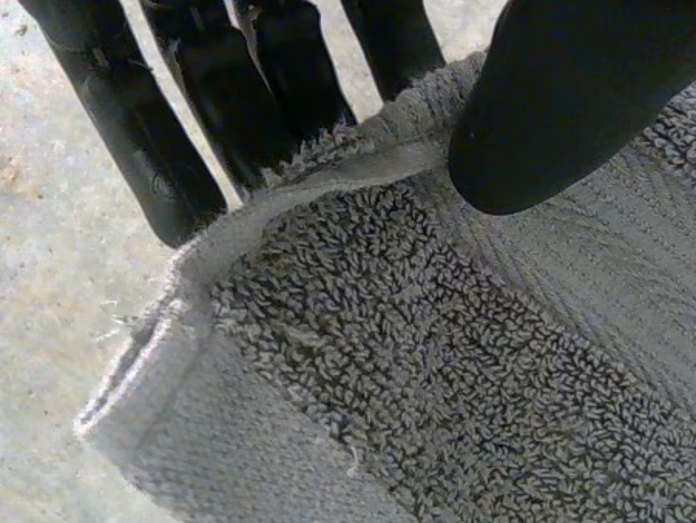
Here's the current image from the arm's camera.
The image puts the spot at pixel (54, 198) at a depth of 0.565 metres.
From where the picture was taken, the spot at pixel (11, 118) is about 0.557 metres away.
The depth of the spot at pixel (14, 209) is 0.557 metres.
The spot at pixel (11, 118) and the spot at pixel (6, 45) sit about 0.070 metres from each other.
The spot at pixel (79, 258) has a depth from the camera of 0.569 metres.
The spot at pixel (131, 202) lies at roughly 0.580 metres from the camera.
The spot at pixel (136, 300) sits 0.579 metres from the camera.
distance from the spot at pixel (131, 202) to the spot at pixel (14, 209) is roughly 0.104 metres
